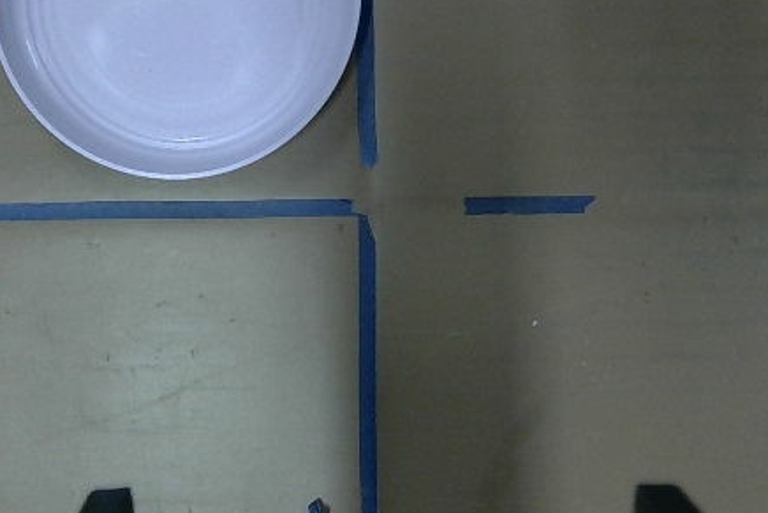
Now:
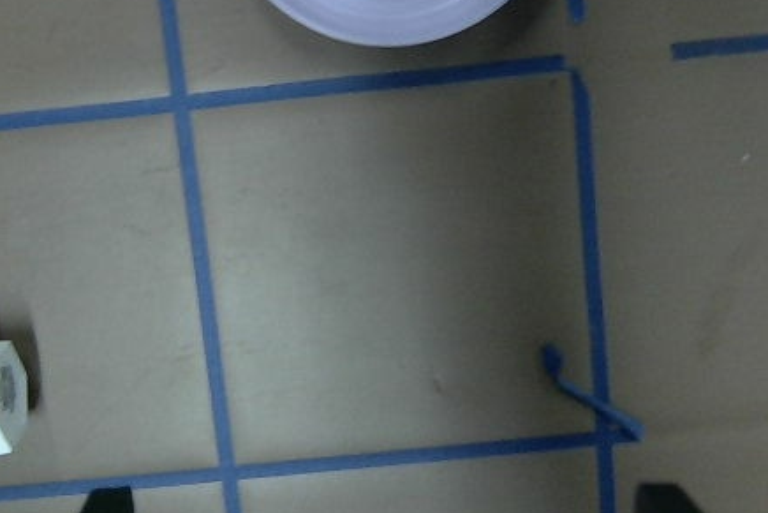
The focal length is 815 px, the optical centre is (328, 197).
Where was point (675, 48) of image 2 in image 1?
[469, 202]
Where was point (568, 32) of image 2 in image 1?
[358, 176]
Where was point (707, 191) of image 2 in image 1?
[494, 353]
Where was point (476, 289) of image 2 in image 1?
[246, 437]
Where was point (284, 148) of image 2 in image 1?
[53, 271]
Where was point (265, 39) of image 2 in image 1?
[42, 156]
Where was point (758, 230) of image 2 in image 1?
[546, 399]
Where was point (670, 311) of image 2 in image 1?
[450, 477]
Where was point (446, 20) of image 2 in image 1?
[225, 155]
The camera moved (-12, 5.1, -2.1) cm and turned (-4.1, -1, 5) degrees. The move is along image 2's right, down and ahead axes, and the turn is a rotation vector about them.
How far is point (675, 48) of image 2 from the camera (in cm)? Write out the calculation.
Same point in image 1: (469, 202)
Lens distortion: small
With the camera's turn undone = (469, 202) rotated by (4.1, 1, -5) degrees = (481, 131)
Parallax in x = 481 - 675 = -194 px
Pixels from centre = 481 - 328 = 153 px
Depth = (focal length * move right - pixels from centre * move ahead) / parallax = (815 * (-12) - 153 * (-2.1)) / (-194) = (-9780 - (-321.3)) / (-194) = -9458.7 / (-194) = 48.8 cm
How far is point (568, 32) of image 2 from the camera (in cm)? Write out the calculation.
Same point in image 1: (358, 176)
Lens distortion: small
With the camera's turn undone = (358, 176) rotated by (4.1, 1, -5) degrees = (368, 114)
Parallax in x = 368 - 568 = -200 px
Pixels from centre = 368 - 328 = 40 px
Depth = (focal length * move right - pixels from centre * move ahead) / parallax = (815 * (-12) - 40 * (-2.1)) / (-200) = (-9780 - (-84)) / (-200) = -9696 / (-200) = 48.5 cm
